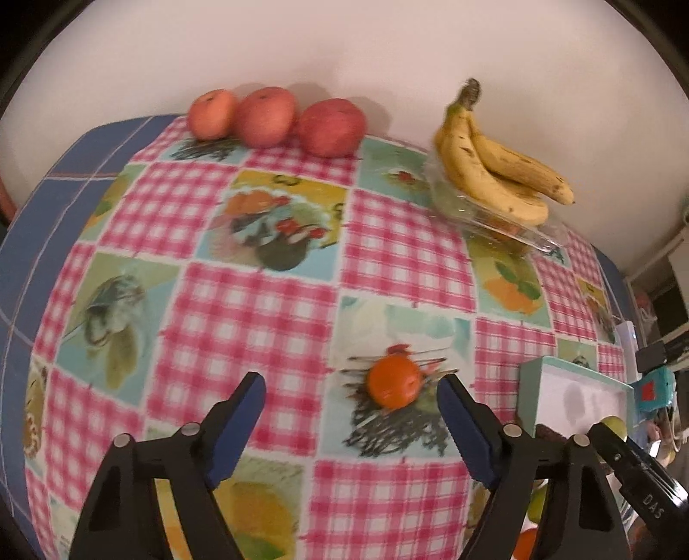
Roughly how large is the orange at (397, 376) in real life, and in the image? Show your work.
Physical size ≈ 3.5 cm
Endpoints: (376, 403), (411, 360)
Apparent size = √((411 − 376)² + (403 − 360)²) = 55 px
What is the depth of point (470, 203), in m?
0.208
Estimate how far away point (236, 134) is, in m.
0.240
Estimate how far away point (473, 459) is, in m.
0.061
